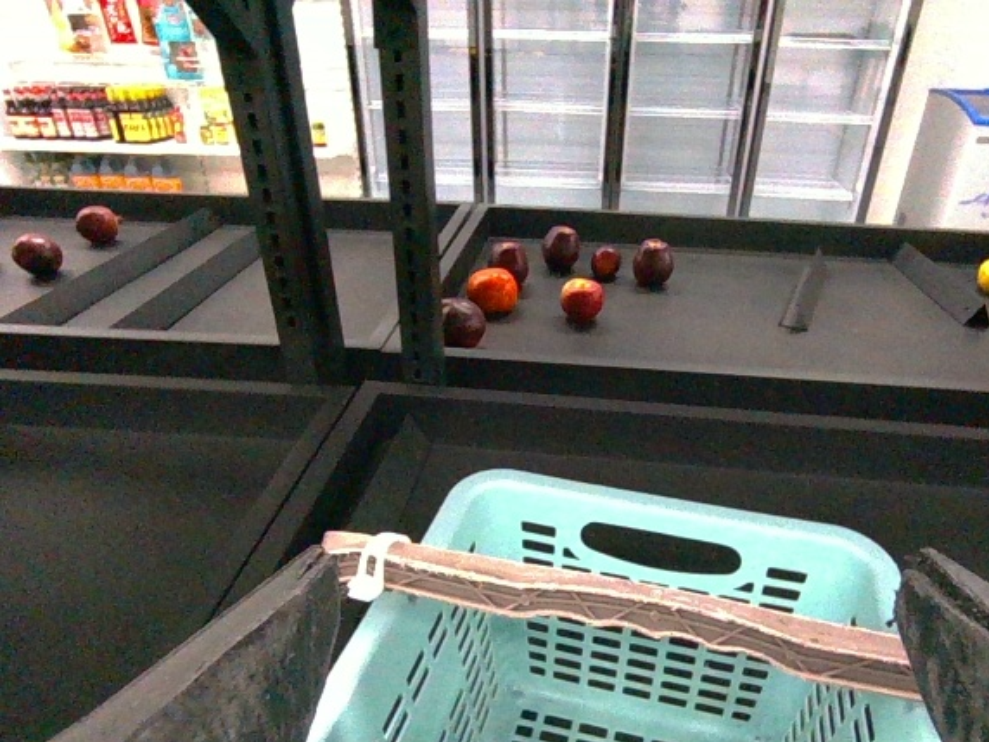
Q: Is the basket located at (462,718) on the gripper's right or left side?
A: Left
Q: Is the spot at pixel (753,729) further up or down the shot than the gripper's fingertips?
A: Down
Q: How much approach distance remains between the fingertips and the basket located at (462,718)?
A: 23.0 centimetres
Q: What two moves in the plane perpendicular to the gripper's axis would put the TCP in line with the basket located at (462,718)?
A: Left: 7.0 centimetres; down: 34.2 centimetres
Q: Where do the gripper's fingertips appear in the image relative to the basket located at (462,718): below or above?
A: Above
